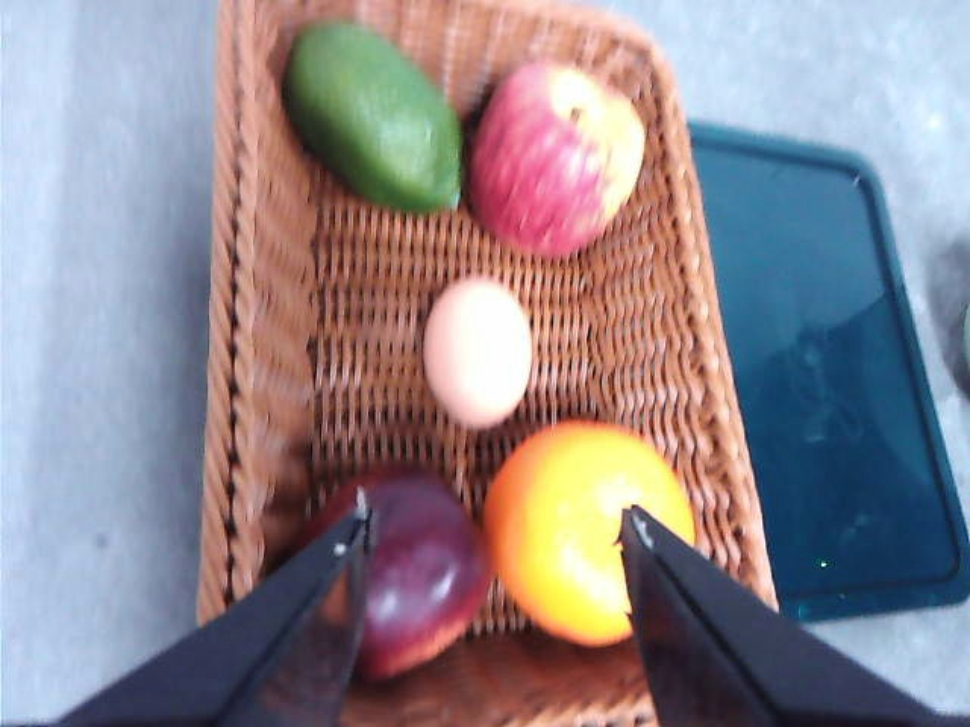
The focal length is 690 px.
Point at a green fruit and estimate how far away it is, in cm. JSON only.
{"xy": [361, 105], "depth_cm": 26.1}
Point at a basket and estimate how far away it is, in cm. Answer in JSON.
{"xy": [328, 279], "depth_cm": 29.2}
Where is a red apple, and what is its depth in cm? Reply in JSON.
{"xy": [556, 152], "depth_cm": 26.6}
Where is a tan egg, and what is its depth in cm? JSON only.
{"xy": [476, 332], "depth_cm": 26.5}
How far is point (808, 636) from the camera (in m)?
0.08
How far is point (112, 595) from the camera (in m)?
0.24
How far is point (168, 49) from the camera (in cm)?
31.0
